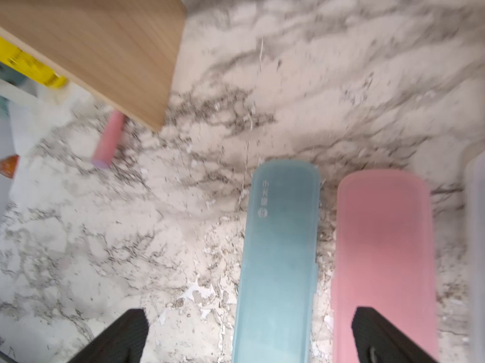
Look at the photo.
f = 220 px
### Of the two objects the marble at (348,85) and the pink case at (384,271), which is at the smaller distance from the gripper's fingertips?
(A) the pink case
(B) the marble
A

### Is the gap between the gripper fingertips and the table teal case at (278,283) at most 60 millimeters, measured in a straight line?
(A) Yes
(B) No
B

